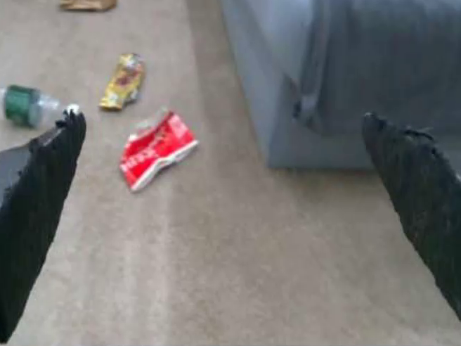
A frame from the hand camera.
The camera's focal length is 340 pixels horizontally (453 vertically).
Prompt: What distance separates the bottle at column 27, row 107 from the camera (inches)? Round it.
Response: The camera is 28 inches from the bottle at column 27, row 107.

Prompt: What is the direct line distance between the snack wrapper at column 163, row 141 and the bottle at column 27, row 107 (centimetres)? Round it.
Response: It's about 29 centimetres.

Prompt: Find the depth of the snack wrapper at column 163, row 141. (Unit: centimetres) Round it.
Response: It's roughly 71 centimetres from the lens.

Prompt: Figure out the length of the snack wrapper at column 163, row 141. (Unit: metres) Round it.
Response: Around 0.16 metres, longest side.

